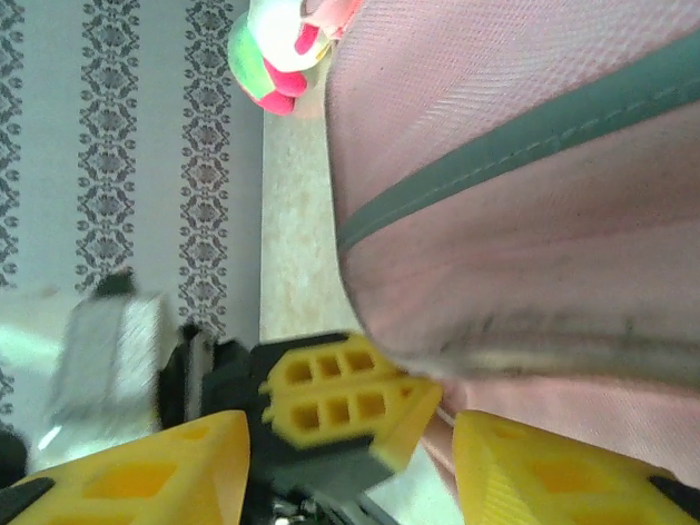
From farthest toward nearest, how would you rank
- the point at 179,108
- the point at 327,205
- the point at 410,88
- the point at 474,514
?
the point at 179,108 → the point at 327,205 → the point at 410,88 → the point at 474,514

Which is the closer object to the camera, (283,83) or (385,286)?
(385,286)

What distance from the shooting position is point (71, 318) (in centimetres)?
11.3

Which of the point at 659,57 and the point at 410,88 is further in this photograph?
the point at 410,88

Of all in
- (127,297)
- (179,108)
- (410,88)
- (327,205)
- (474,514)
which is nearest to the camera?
(474,514)

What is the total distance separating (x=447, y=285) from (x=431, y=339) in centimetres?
1.8

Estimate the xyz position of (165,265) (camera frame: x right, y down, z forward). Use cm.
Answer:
(-27.0, 0.4, 63.8)

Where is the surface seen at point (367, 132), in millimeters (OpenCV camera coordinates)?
(7, -49, 167)

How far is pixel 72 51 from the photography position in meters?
0.590

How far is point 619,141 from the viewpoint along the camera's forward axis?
9.0cm

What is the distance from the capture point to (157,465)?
7.0cm

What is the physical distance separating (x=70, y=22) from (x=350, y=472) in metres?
0.701

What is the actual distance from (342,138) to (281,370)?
0.317 feet

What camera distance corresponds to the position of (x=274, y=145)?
0.590 m

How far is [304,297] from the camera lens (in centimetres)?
48.6

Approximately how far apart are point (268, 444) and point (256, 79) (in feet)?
1.403

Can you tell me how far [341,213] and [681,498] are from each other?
0.148m

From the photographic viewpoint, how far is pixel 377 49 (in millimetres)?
155

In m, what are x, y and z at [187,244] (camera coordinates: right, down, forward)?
(-0.243, -0.027, 0.653)

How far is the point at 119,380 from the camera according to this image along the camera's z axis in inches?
4.06

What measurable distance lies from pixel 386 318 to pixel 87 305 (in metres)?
0.097

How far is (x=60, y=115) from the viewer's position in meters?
0.581
